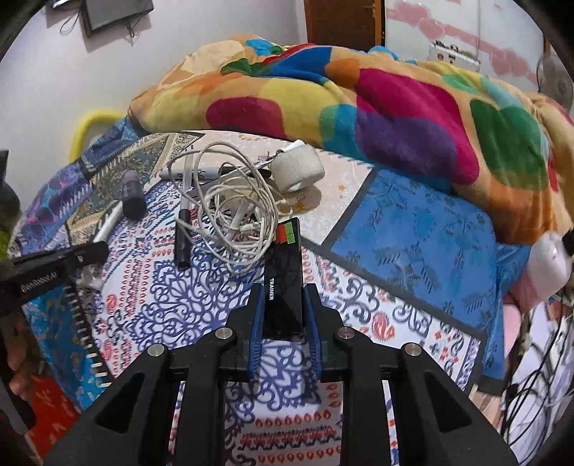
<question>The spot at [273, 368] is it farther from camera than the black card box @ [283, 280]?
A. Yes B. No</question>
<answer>B. No</answer>
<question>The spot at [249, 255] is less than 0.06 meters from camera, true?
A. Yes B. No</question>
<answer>B. No</answer>
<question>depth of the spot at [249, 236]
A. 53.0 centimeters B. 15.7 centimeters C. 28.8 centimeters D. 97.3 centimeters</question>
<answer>B. 15.7 centimeters</answer>
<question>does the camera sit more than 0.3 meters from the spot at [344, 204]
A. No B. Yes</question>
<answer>A. No</answer>
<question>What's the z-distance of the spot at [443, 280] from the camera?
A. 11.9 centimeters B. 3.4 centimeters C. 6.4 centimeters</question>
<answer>A. 11.9 centimeters</answer>
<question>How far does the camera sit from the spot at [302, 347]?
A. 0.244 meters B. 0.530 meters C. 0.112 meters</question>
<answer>C. 0.112 meters</answer>
